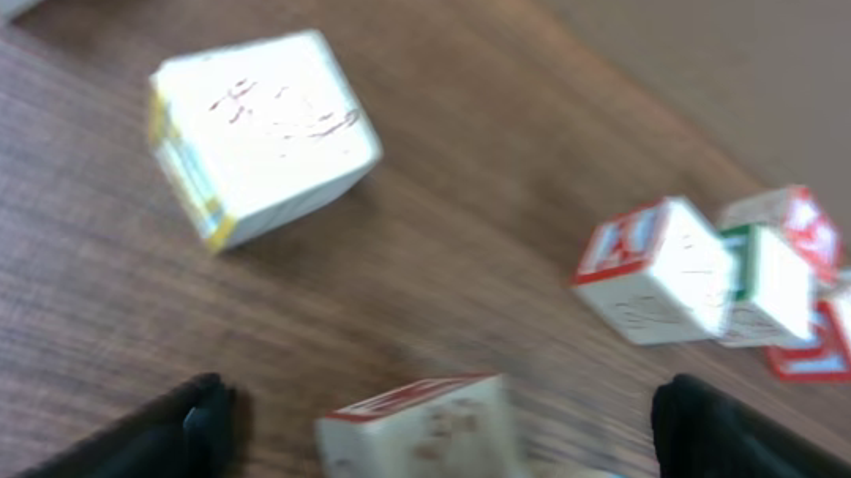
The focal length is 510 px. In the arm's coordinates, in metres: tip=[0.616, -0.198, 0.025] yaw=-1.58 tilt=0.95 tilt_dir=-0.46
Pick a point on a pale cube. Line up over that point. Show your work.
Pale cube: pixel (657, 268)
Where the gripper would land: (447, 401)
Error right in the image: about 0.064 m
Error up in the image: about 0.035 m
Image right, in the arm's axes = (cos(yaw), sin(yaw)) = (cos(-1.58), sin(-1.58)) = (-0.009, -1.000)
Image up, in the arm's axes = (-sin(yaw), cos(yaw)) = (1.000, -0.009)
Move = error right * image right + error up * image up = 0.064 * (-0.009, -1.000) + 0.035 * (1.000, -0.009) = (0.034, -0.064) m
Goal = tip + move = (0.616, -0.198) + (0.034, -0.064) = (0.650, -0.262) m
Distance to move = sqrt(0.034^2 + (-0.064)^2) = 0.072 m
Lined up to begin with (within 0.02 m)? 0.072 >= 0.02, so no
